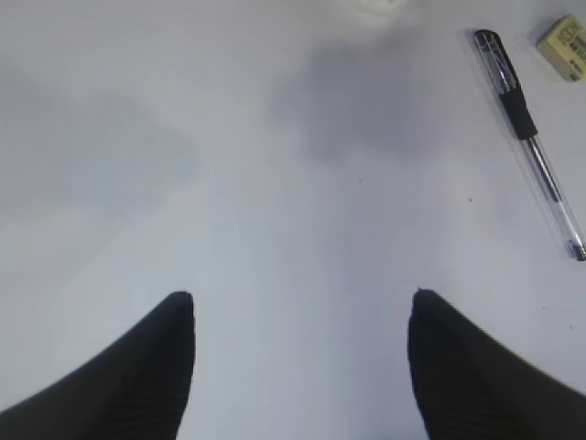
Query: does the gripper need to shift left to line up with the pen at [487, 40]
True or false?
Result: false
Query: Relative to the gripper, how far over to the left or right is the eraser in m? Round it.
Result: right 0.15 m
Query: Distance from the jaw tips to the eraser along the approach axis in m? Round it.
Result: 0.17 m
Query: How far must I push the gripper forward so the fingertips line up with the pen in m? Round it.
Result: 0.17 m
Query: Which direction, up or down in its own view, must the hand go to point right at the eraser?
Result: up
Query: Self-check: in my camera frame, up or down to aim at the pen?
Result: up
